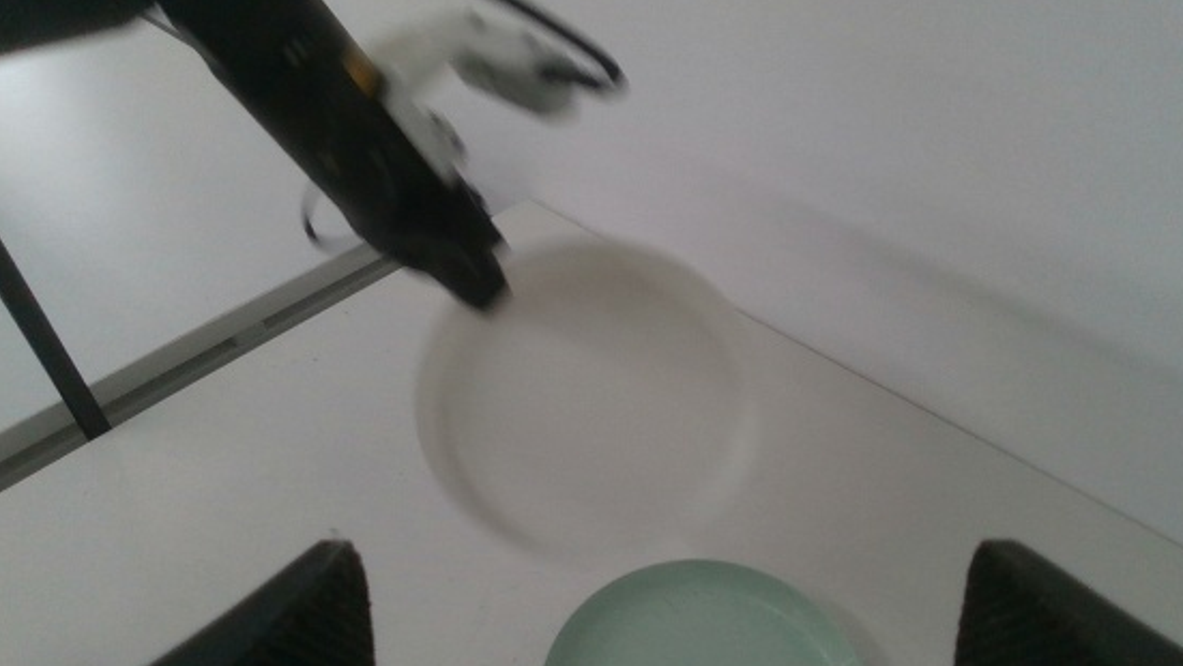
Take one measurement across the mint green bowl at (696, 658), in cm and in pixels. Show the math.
Physical span: about 17.6 cm
Opposite edges: (550, 652), (853, 652)
Span in the image = 853 - 550 = 303 px
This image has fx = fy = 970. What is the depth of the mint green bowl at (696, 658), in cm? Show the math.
Depth = focal length * physical span / span in the image = 970 * 17.6 / 303 = 56.3 cm
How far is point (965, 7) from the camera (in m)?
0.54
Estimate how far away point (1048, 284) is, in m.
0.60
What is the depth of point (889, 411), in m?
0.72
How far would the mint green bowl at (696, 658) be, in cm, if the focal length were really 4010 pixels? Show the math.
Depth = focal length * physical span / span in the image = 4010 * 17.6 / 303 = 232.9 cm
